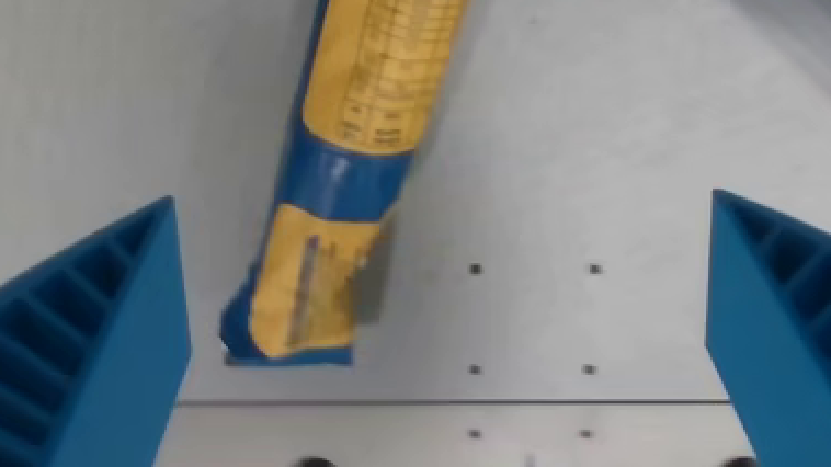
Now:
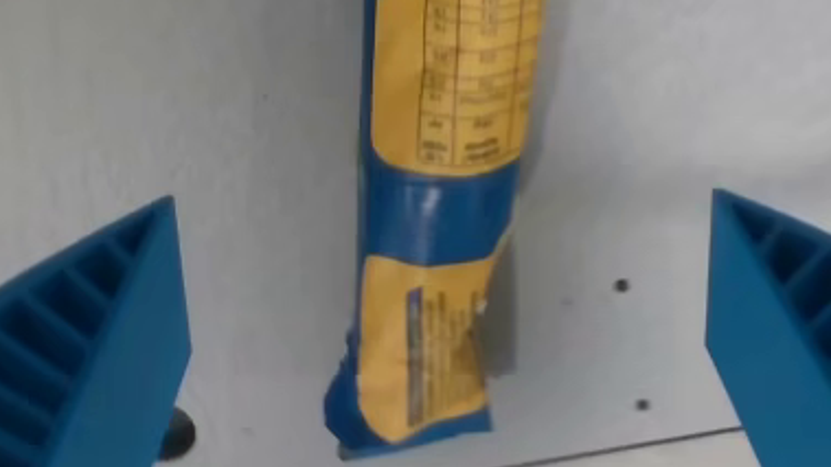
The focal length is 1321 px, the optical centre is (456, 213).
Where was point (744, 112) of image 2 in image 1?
[595, 148]
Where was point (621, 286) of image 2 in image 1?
[475, 269]
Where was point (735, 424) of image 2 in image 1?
[547, 397]
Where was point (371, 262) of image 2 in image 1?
[283, 208]
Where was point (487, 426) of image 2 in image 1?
[348, 361]
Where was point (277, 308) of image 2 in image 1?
[194, 235]
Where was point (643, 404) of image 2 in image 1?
[475, 369]
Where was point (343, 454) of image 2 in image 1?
[228, 360]
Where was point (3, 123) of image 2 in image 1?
[0, 41]
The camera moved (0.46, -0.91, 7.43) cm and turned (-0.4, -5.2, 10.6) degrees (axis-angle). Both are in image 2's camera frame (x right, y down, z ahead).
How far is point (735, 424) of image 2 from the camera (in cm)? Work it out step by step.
Same point in image 1: (547, 397)
Lens distortion: small
Without the rotation = (547, 397) rotated by (0.4, 5.2, -10.6) degrees = (700, 359)
Shift in y = 359 − 424 = -65 px
Pixels from centre = 359 − 213 = 146 px
Depth = (focal length × move down − pixels from centre × move ahead) ÷ shift = (1321 × (-0.91) − 146 × 7.43) ÷ (-65) = (-1202.11 − 1084.78) ÷ (-65) = -2286.89 ÷ (-65) = 35.2 cm
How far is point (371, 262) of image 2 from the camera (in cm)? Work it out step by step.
Same point in image 1: (283, 208)
Lens distortion: small
Without the rotation = (283, 208) rotated by (0.4, 5.2, -10.6) degrees = (404, 220)
Shift in y = 220 − 262 = -42 px
Pixels from centre = 220 − 213 = 7 px
Depth = (focal length × move down − pixels from centre × move ahead) ÷ shift = (1321 × (-0.91) − 7 × 7.43) ÷ (-42) = (-1202.11 − 52.01) ÷ (-42) = -1254.12 ÷ (-42) = 29.9 cm
